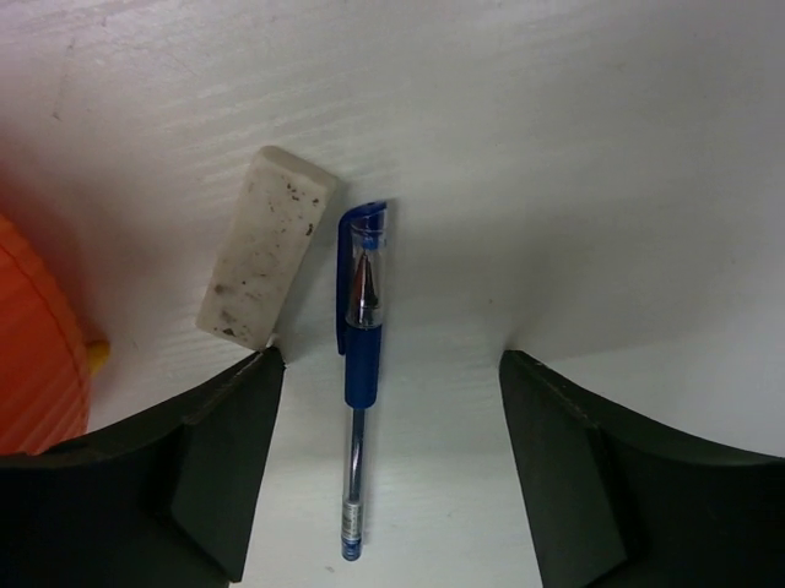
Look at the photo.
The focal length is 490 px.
Any idea how wide the small eraser at (287, 192) is? (Unit: inches) Digits only. 0.7
